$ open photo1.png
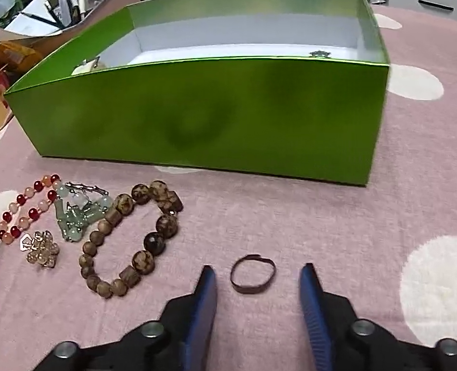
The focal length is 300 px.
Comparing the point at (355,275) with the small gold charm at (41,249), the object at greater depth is the small gold charm at (41,249).
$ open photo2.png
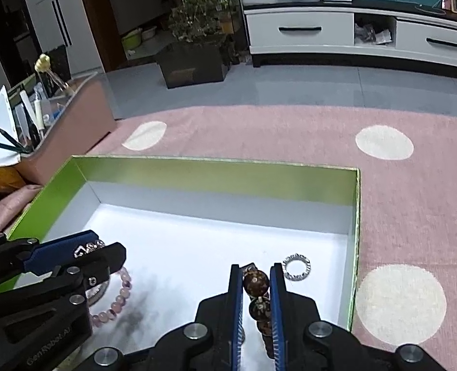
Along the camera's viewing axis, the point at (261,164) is 8.2 inches out.
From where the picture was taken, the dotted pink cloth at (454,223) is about 8.4 inches away.
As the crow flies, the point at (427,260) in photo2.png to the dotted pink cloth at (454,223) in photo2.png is 2.3 inches.
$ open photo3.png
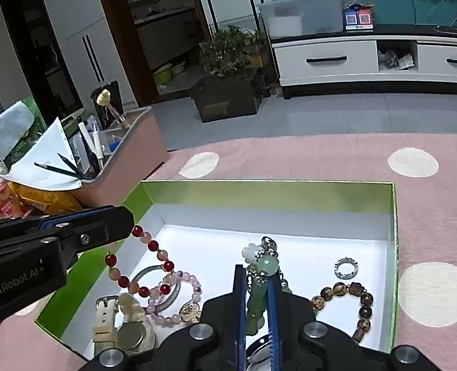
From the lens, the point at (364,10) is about 53.1 inches away.
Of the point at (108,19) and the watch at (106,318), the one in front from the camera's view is the watch at (106,318).
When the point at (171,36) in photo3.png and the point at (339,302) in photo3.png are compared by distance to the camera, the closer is the point at (339,302) in photo3.png.
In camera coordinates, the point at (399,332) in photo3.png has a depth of 7.3 inches.
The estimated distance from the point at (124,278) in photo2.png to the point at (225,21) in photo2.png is 70.8 inches.
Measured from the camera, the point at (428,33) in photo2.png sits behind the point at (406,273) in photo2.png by 38.8 inches.
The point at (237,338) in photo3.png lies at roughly 3.0 inches from the camera.
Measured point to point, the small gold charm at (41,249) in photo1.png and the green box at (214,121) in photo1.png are 4.9 inches apart.
